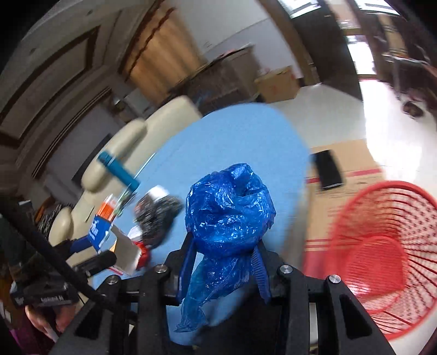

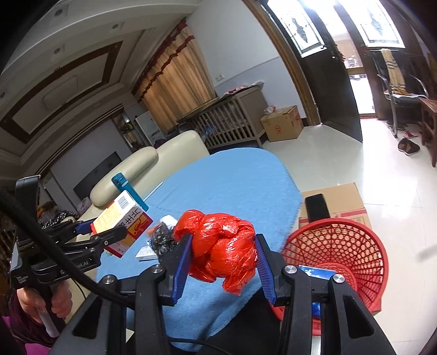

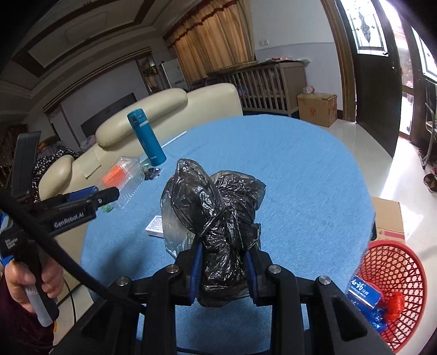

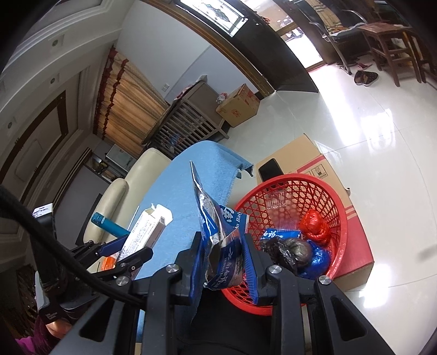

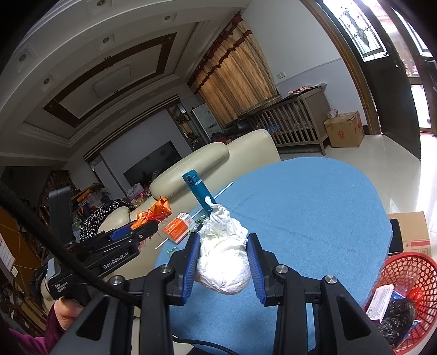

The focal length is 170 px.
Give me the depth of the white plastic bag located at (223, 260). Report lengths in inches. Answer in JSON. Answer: {"value_in": 3.9}
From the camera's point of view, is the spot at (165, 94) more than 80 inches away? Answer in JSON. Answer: {"value": true}
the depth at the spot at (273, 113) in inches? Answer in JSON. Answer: {"value_in": 84.4}
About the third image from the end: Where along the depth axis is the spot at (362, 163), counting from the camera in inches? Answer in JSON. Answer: {"value_in": 42.8}
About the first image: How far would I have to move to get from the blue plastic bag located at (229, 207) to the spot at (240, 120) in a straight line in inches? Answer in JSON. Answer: {"value_in": 17.1}
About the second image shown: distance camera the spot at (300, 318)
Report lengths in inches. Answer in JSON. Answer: {"value_in": 1.8}
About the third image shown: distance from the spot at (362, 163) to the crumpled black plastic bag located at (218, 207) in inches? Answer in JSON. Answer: {"value_in": 63.1}
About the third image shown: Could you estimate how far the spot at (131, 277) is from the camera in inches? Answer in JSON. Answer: {"value_in": 9.8}
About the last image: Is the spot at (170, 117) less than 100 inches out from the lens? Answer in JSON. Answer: {"value": false}
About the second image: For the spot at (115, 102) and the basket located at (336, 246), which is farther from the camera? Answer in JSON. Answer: {"value": "spot at (115, 102)"}
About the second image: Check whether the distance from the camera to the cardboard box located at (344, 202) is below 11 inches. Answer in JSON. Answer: {"value": false}
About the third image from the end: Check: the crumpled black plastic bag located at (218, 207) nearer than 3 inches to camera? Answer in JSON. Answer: {"value": false}
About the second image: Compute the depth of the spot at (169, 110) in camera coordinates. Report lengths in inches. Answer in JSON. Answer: {"value_in": 143.0}
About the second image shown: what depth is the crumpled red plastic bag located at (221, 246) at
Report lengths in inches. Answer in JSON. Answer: {"value_in": 4.2}
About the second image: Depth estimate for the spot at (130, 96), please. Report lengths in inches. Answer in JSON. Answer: {"value_in": 152.9}
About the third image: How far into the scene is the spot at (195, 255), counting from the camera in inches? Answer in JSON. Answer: {"value_in": 3.5}
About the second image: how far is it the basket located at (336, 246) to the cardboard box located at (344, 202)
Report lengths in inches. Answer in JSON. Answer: {"value_in": 8.4}
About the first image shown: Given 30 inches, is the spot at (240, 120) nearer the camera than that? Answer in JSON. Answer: {"value": true}
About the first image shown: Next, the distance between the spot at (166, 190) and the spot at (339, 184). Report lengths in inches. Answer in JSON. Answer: {"value_in": 17.8}
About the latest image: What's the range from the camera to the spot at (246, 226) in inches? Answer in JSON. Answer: {"value_in": 21.3}
